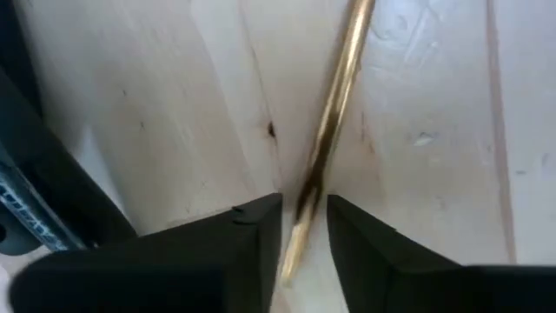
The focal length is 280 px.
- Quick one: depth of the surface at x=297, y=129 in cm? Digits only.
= 9.8
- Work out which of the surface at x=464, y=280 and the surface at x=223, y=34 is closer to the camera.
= surface at x=464, y=280
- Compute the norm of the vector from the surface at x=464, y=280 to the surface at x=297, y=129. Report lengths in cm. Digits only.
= 6.8
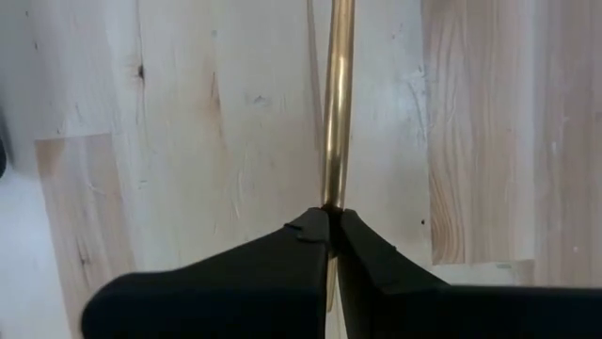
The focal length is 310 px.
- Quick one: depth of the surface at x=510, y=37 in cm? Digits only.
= 12.0
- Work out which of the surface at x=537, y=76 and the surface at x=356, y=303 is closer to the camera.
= surface at x=356, y=303
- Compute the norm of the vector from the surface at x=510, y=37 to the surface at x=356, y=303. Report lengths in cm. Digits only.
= 12.0
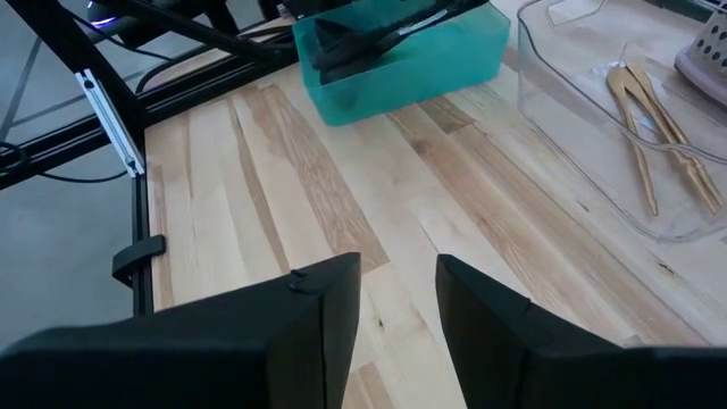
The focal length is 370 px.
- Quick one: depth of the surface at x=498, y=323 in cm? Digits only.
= 6.7
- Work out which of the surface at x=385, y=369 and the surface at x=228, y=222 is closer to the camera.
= surface at x=385, y=369
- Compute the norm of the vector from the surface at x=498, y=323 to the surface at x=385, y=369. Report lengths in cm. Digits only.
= 24.6
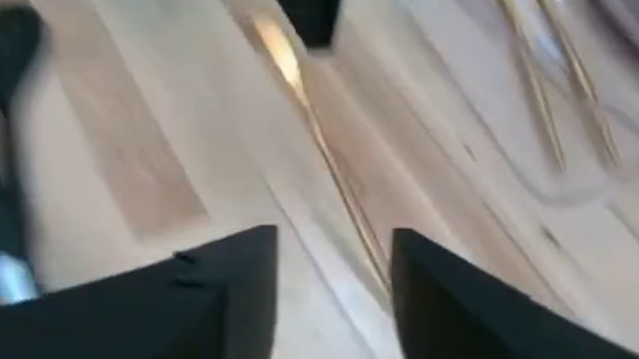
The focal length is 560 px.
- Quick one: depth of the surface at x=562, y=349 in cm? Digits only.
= 6.3
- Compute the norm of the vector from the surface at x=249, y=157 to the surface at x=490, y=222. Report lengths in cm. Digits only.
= 16.4
